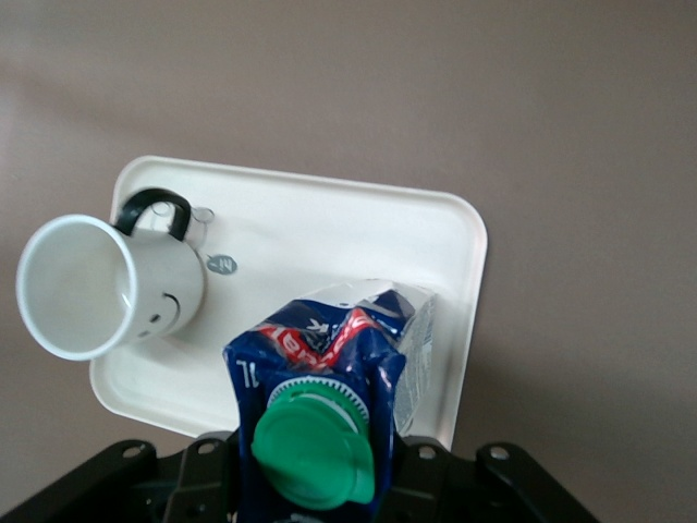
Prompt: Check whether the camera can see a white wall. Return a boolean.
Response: false

